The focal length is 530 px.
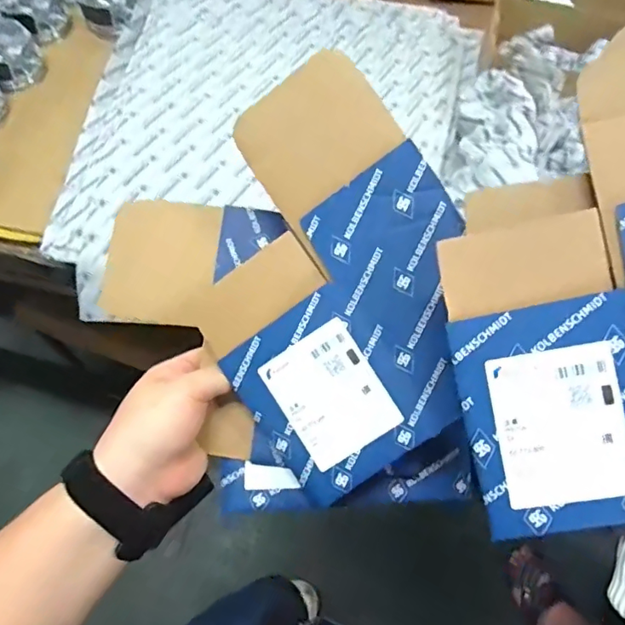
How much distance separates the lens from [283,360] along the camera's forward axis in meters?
0.33

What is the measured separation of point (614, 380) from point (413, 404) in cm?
11.2

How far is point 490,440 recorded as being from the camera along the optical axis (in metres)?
0.26

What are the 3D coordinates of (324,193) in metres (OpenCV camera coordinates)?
(0.009, -0.072, 0.325)

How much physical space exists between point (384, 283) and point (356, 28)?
0.63 meters

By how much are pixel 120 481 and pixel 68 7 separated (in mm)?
759

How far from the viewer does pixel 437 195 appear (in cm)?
31.2

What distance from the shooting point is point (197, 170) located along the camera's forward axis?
67.7cm

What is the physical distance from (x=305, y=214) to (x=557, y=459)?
0.20 m

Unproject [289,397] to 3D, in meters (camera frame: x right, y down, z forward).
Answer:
(-0.013, 0.053, 0.329)

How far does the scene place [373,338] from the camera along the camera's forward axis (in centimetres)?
32.0

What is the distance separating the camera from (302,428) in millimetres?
328

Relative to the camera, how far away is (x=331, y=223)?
12.80 inches

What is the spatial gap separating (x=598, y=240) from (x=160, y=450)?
26.4cm

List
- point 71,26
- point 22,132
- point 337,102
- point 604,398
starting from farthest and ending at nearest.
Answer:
point 71,26
point 22,132
point 337,102
point 604,398

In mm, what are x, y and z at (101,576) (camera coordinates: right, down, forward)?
(-118, 150, 309)

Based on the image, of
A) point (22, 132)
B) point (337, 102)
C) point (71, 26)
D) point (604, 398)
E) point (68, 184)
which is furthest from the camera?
point (71, 26)

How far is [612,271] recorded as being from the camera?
0.25 meters

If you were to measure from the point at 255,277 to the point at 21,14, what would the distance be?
0.66 metres

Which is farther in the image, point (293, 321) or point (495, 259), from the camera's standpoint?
point (293, 321)

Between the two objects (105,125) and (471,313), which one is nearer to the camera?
(471,313)

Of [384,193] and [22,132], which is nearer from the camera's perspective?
[384,193]

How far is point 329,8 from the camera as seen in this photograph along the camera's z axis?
83.3cm
